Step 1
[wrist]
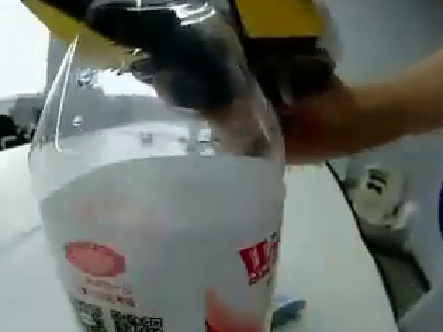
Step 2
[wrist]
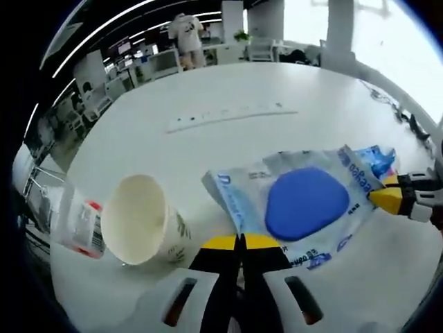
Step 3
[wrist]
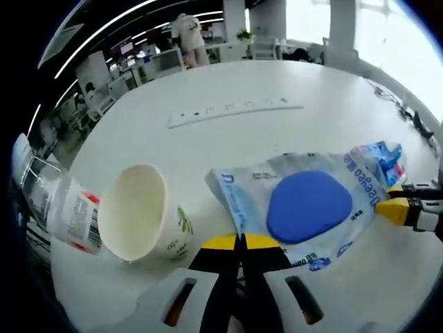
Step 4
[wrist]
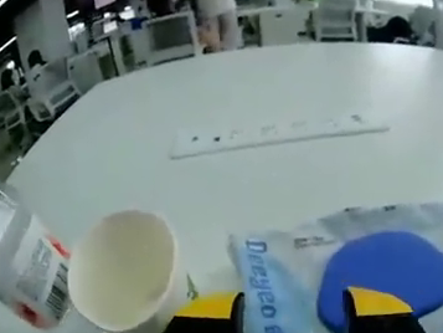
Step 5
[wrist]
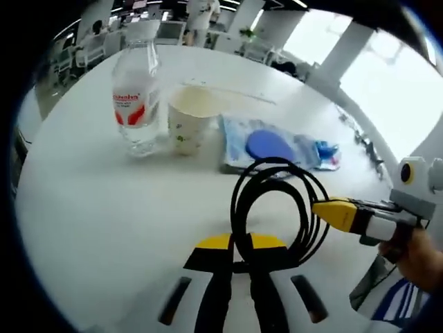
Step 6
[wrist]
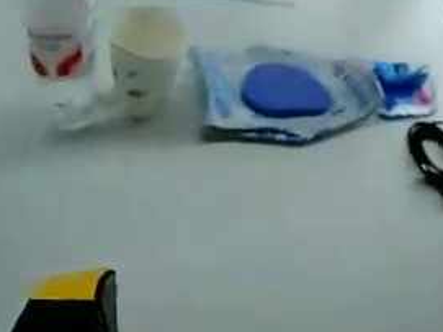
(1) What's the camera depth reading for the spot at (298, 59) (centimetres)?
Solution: The camera is 40.1 cm from the spot at (298, 59).
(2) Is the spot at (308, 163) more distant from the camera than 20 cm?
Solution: yes
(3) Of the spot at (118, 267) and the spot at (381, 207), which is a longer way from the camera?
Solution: The spot at (381, 207), I'd say.
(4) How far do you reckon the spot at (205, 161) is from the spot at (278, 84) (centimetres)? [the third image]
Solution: roughly 34.7 cm
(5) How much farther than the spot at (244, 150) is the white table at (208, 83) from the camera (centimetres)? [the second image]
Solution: 21.4 cm farther.
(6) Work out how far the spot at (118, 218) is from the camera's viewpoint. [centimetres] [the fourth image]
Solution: Looks like 14.7 cm.
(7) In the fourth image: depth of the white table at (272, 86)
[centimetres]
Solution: Approximately 48.4 cm.
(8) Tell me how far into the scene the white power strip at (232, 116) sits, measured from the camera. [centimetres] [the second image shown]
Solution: Maybe 28.7 cm.
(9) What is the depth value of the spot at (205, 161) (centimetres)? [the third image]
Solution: 20.4 cm from the camera.
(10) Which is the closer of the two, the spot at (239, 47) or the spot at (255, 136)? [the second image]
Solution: Going with the spot at (255, 136).
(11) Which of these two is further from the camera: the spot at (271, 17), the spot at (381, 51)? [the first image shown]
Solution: The farther one is the spot at (381, 51).
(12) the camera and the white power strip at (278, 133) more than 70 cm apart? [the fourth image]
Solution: no
